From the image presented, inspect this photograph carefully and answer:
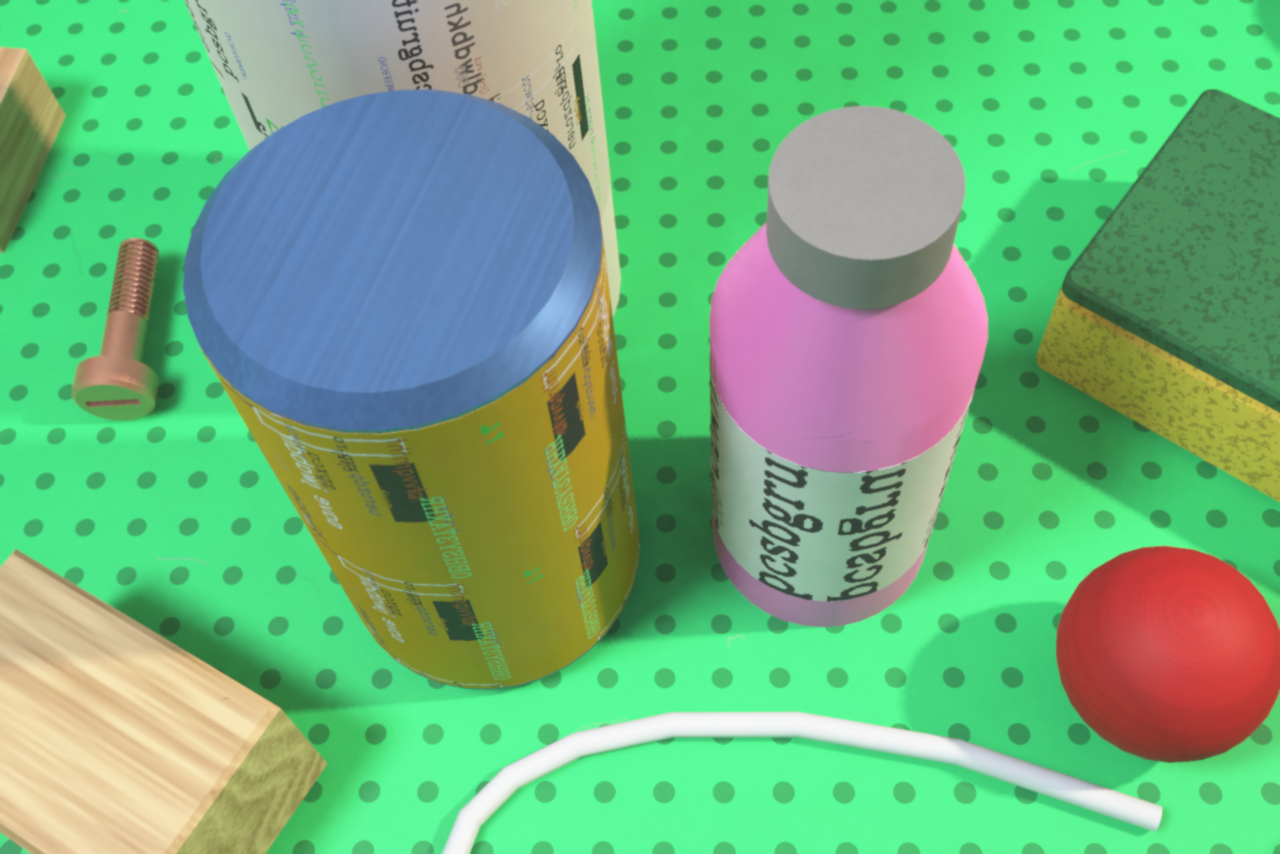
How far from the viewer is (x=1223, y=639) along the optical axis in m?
0.263

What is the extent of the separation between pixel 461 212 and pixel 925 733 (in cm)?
15.1

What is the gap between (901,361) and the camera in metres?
0.230

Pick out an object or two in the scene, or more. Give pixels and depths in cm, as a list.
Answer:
- ball (1169, 654): 26.4 cm
- bottle (842, 368): 23.0 cm

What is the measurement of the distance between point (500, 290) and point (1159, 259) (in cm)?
16.9

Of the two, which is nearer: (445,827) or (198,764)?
(198,764)

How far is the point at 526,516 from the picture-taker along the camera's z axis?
24.2 centimetres

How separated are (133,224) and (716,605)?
0.189m

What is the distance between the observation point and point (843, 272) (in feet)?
0.701

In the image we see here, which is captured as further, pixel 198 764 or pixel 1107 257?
pixel 1107 257

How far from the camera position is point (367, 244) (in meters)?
0.218

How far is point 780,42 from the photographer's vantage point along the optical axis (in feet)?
1.309

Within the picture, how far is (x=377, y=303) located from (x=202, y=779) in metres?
0.106

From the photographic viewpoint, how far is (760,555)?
29.1 centimetres

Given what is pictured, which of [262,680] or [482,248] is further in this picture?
[262,680]

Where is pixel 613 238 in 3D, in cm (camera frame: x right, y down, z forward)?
(-0.6, -4.5, 34.0)

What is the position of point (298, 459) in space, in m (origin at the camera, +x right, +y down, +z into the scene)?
(-0.053, 0.005, 0.222)

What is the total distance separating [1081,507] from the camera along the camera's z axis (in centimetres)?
32.4
